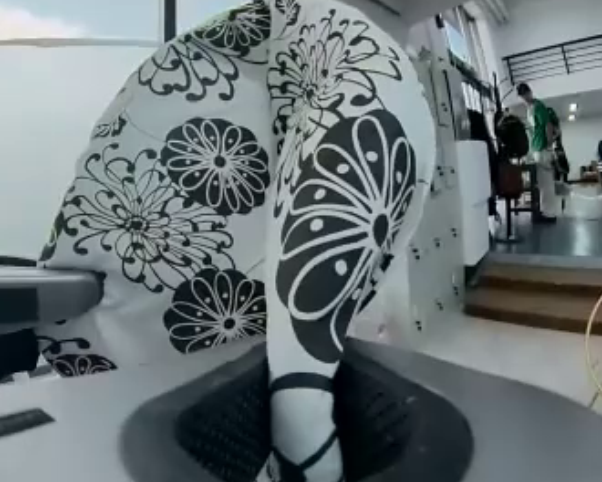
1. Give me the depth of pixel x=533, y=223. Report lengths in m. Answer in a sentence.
Seen from the camera, pixel x=533, y=223 lies at a depth of 2.8 m.
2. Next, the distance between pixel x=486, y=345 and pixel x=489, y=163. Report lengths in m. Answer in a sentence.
Pixel x=486, y=345 and pixel x=489, y=163 sit about 1.7 m from each other.
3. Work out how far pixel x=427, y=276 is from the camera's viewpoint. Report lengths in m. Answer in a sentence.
Pixel x=427, y=276 is at a depth of 1.6 m.
